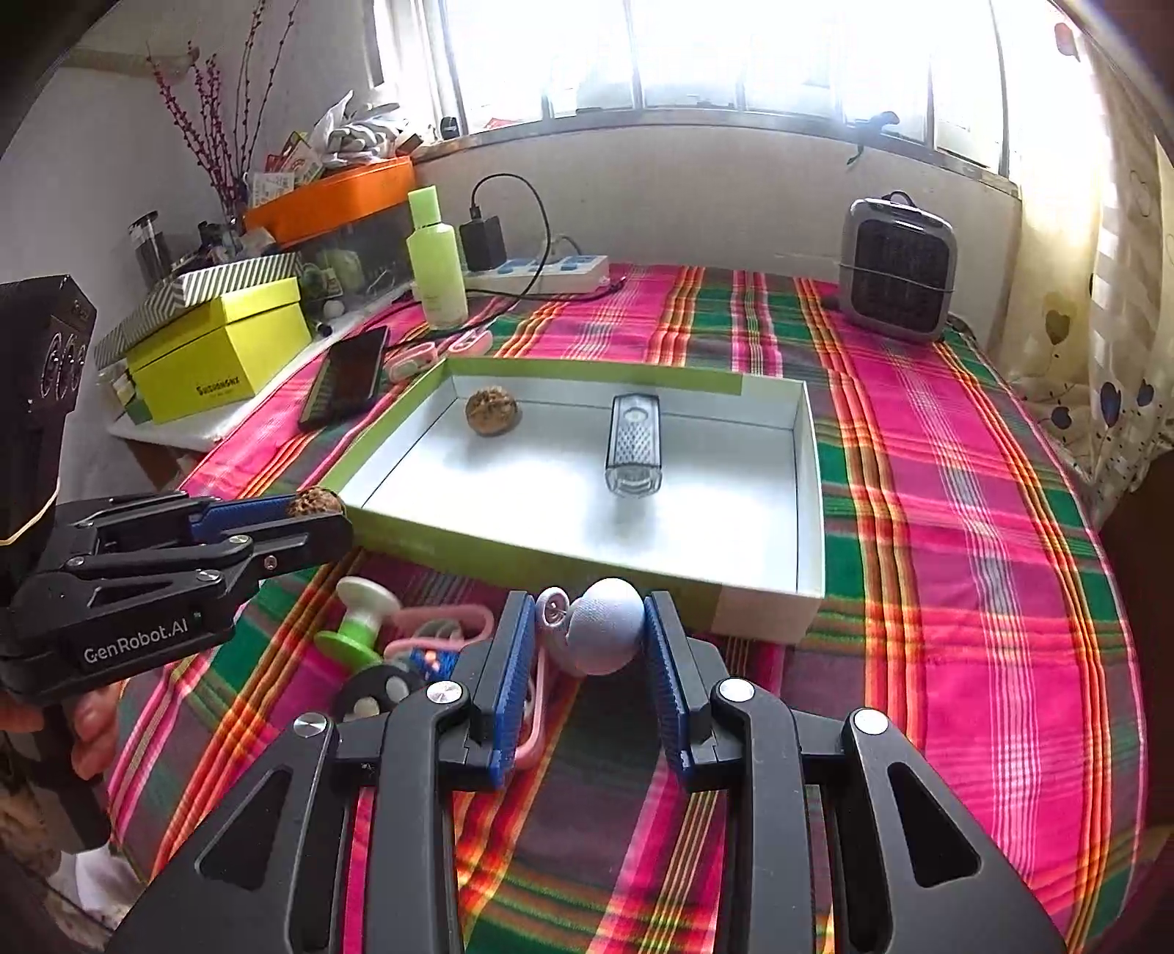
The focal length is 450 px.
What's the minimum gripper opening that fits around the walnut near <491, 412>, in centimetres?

It's about 3.1 centimetres across.

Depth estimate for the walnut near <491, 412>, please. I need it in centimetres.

It's about 26.6 centimetres away.

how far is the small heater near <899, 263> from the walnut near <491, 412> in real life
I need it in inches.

About 14.9 inches.

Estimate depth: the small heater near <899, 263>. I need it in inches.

It's about 11.7 inches away.

